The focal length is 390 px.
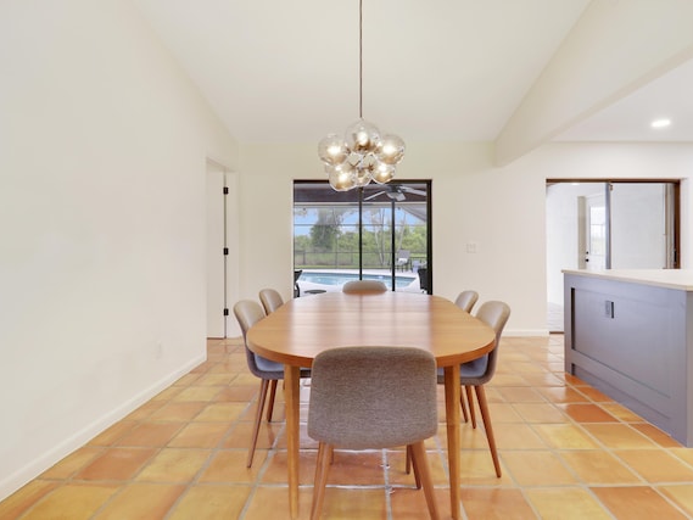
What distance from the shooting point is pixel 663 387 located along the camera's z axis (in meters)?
2.29

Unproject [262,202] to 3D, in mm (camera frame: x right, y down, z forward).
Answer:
(-1038, -708, 4846)

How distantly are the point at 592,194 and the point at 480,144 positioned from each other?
10.2 feet

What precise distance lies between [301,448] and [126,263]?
1.68 metres

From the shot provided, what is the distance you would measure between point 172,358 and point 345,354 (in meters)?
2.53

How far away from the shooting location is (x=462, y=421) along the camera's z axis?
2497 mm

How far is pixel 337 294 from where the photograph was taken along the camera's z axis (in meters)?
3.24

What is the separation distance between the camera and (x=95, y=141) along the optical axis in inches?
93.2

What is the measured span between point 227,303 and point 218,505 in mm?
3235

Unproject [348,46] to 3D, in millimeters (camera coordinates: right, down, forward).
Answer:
(20, -1789, 3293)

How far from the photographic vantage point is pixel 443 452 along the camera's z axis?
6.92ft

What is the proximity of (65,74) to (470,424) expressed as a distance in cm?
308

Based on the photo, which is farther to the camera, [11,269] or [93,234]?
[93,234]

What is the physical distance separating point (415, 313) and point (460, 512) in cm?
98

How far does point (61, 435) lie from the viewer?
82.1 inches

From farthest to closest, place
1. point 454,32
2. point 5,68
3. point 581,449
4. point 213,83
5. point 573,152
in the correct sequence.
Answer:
point 573,152 > point 213,83 > point 454,32 > point 581,449 > point 5,68

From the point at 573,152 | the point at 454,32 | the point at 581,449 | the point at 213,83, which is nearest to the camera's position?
the point at 581,449

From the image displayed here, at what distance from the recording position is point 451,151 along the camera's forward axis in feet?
15.8

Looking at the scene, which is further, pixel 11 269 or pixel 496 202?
pixel 496 202

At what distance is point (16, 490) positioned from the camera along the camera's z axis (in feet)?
5.89

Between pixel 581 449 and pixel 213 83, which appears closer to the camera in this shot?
pixel 581 449

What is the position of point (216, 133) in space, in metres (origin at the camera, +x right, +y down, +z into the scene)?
(-1.39, -1.35, 4.17)

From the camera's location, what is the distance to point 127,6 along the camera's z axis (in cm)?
266
